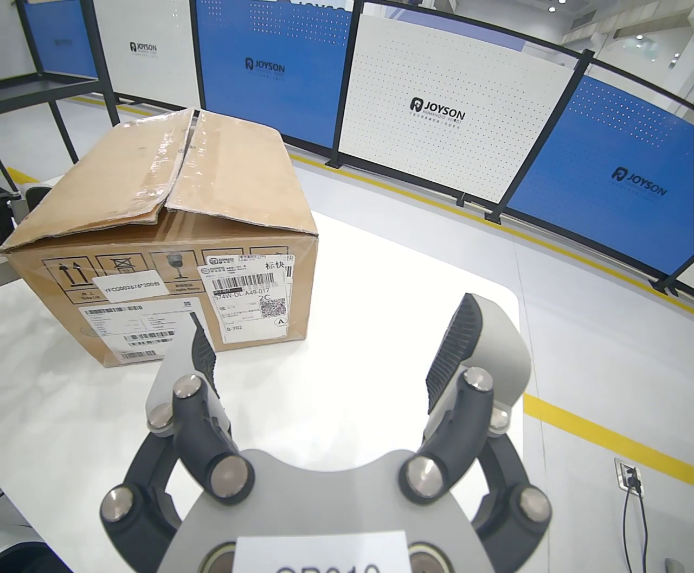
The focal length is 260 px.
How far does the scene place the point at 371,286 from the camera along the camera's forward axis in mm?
441

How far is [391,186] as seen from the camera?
225.1 cm

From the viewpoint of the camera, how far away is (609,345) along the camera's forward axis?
1377 mm

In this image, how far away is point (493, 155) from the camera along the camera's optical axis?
6.398 feet

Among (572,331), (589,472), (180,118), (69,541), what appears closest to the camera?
(69,541)

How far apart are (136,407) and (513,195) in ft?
8.56

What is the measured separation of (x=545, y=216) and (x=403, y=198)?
118.2 centimetres

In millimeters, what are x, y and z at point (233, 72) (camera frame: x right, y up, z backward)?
(-922, 1977, -2253)

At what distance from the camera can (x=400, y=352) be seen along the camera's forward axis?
361mm

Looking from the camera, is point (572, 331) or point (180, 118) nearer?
point (180, 118)

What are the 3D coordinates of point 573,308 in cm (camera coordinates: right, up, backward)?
(145.7, -10.0, -153.7)

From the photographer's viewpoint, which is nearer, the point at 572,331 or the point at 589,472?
the point at 589,472

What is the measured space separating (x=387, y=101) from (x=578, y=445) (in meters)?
2.41

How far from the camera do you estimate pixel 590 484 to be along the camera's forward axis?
901 millimetres

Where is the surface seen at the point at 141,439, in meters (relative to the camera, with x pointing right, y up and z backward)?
(-0.187, -0.141, -0.251)

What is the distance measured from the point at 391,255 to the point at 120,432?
451 millimetres

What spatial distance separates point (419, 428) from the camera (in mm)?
296

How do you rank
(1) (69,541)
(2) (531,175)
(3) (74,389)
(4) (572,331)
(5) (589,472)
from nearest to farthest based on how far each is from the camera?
1. (1) (69,541)
2. (3) (74,389)
3. (5) (589,472)
4. (4) (572,331)
5. (2) (531,175)

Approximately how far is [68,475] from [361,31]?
260.4 centimetres

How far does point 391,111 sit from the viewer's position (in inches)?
79.95

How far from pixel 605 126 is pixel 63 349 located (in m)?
2.73

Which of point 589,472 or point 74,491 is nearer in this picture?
point 74,491

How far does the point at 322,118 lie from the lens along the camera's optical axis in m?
2.27
